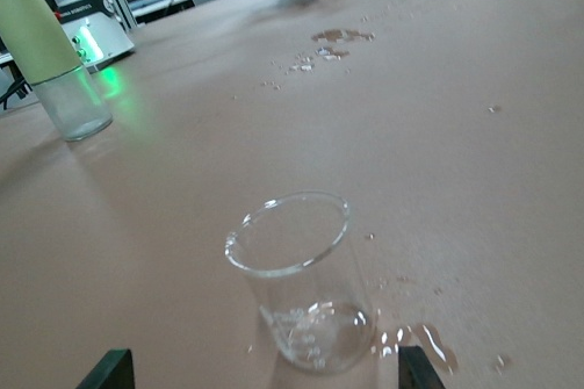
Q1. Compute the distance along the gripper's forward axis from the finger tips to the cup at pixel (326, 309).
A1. 0.053 meters

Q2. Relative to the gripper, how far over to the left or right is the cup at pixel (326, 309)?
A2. Right 0.025 meters

